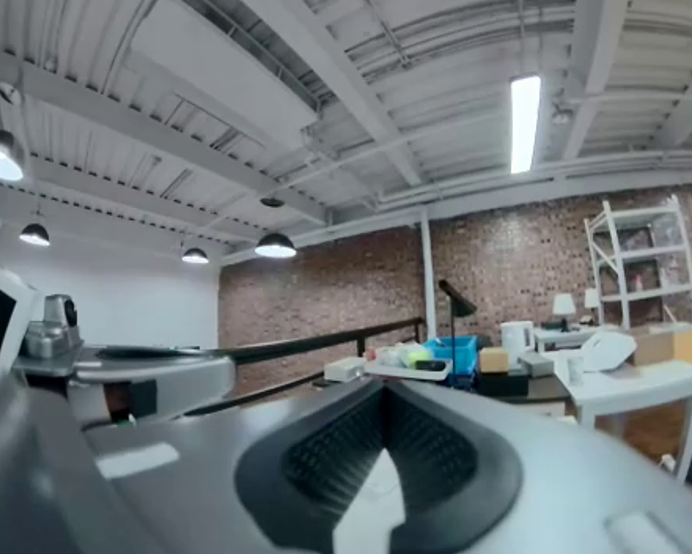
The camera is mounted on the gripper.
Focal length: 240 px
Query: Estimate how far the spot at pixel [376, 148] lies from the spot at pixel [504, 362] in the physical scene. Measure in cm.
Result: 197cm.
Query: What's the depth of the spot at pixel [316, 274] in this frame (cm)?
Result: 430cm.
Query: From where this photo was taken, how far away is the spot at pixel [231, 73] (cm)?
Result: 123cm.
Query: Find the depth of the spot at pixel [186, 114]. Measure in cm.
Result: 188cm.
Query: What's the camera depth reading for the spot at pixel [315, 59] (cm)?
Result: 121cm.
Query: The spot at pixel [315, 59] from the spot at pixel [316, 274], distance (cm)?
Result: 339cm.
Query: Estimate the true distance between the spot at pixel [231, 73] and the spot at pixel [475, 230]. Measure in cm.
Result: 304cm.
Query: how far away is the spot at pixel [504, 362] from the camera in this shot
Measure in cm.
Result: 78cm.
